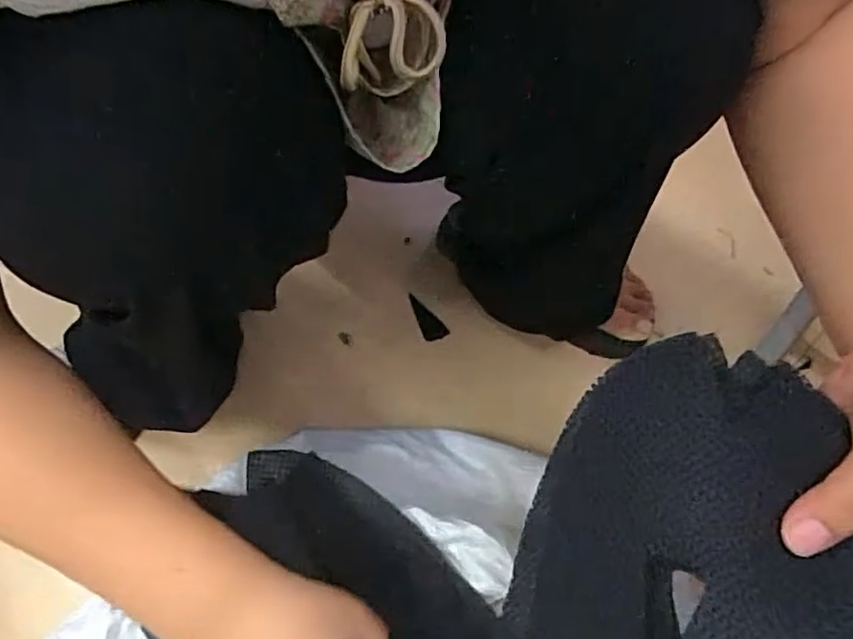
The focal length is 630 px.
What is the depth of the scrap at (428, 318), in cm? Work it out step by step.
Edge pixels: (408, 293), (444, 337)
True span ≈ 5.9 cm
Span in pixels = √((444 − 408)² + (337 − 293)²) = 57 px
Depth = focal length × true span / span in pixels = 630 × 5.9 / 57 = 65.2 cm
